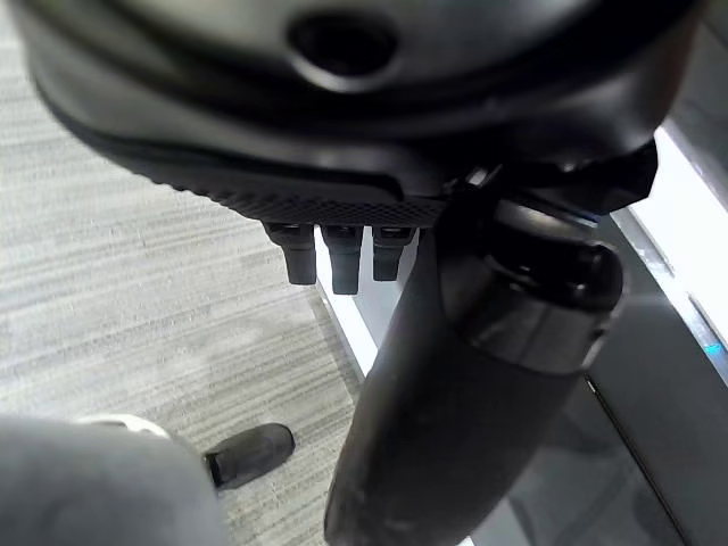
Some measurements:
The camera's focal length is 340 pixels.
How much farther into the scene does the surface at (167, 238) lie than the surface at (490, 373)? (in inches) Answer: 20.7 inches
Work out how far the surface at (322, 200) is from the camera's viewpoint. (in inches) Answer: 2.8 inches
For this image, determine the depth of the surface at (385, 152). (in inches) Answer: 2.2 inches
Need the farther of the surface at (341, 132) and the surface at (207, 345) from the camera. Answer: the surface at (207, 345)
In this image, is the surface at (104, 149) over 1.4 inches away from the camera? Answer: yes
